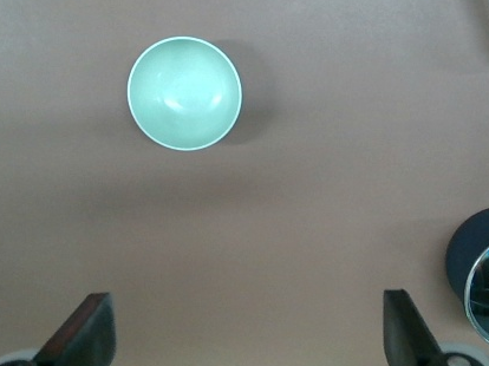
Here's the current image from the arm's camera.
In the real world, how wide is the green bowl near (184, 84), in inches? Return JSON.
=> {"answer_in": 5.3}
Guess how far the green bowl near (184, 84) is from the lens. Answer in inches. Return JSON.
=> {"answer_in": 22.4}
